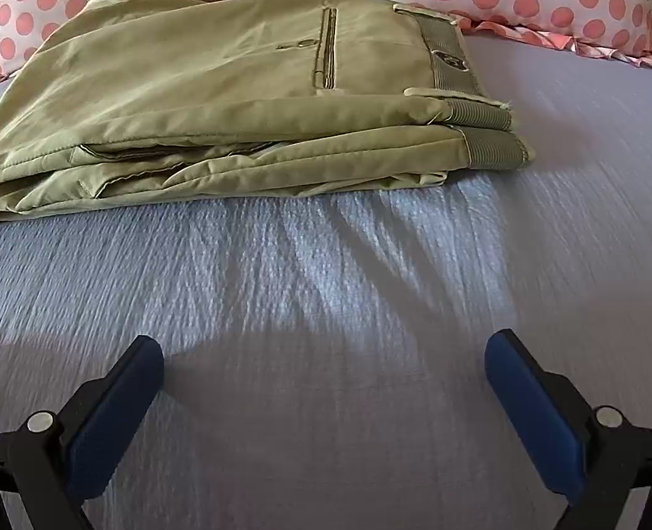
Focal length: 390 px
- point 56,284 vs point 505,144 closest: Point 56,284.
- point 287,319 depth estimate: 128 millimetres.
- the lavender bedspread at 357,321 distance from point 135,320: 78 millimetres.
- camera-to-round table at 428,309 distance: Not in frame.
